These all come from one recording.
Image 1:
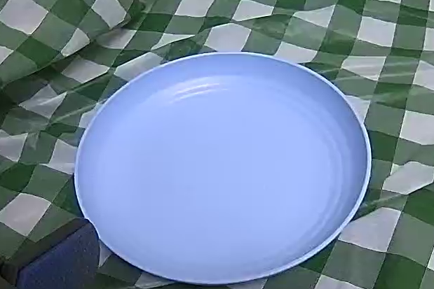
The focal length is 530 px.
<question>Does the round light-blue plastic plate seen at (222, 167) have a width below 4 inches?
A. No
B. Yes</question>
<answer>A. No</answer>
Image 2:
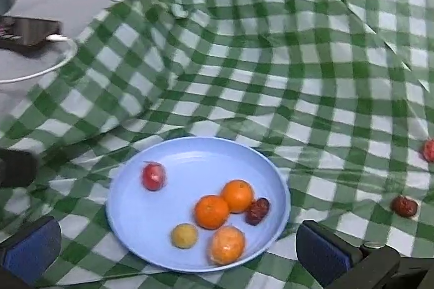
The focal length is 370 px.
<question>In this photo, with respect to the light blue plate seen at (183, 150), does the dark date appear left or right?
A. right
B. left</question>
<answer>A. right</answer>
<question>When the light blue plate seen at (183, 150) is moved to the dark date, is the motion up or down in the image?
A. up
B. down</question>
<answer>B. down</answer>
